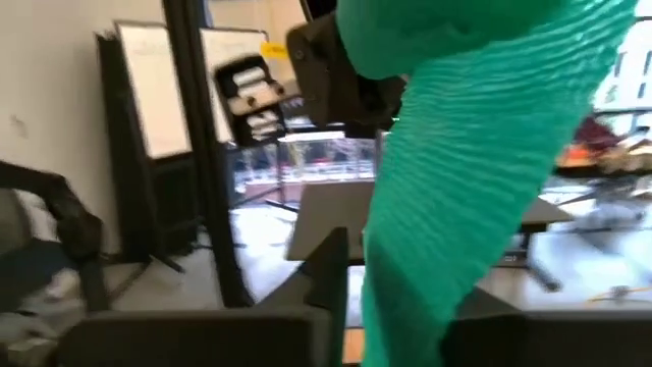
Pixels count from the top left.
point-to-point distance pixel x=120, y=129–the strip at x=459, y=194 ... 10 feet.
range delta pixel x=97, y=161 minus the strip at x=459, y=194 ... 8 feet.
measured depth of pixel x=205, y=257 ... 9 feet.
depth margin pixel x=174, y=291 over pixel x=329, y=32 ... 7 feet.
pixel x=163, y=64 observed depth ... 8 feet.
Distance (pixel x=329, y=32, pixel x=97, y=161) ... 10 feet.
distance camera to pixel x=580, y=188 ... 10 feet.
